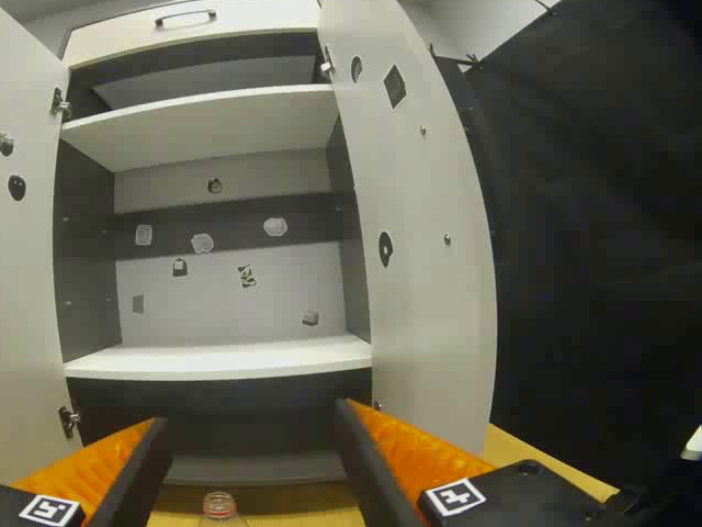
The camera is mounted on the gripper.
Which object lies further away from the lens, point (461, 348) or point (249, 139)?
point (249, 139)
Is point (473, 177) or point (225, 30) the nearer one?
point (473, 177)
What is the direct line distance between point (496, 147) and point (304, 225)? No need to be exact. Say it as you would aloud.
eighty-five centimetres
I'm wondering how far point (225, 30) is from point (249, 139). No need to be exact. Say it as you would aloud.
twenty-seven centimetres
How far do you reckon point (313, 224) is from point (461, 348)? No need to be exact. Say it as you would aloud.
fifty-nine centimetres
what depth is point (496, 147) at
No need to be exact. Say it as you would aloud.
one hundred seventeen centimetres
please estimate depth for point (304, 225)
No need to be exact. Say it as you would aloud.
eighty-one centimetres
Work out how far point (313, 224) is from the camera's viewpoint. No need to be exact. Say it as you would aloud.
eighty-one centimetres
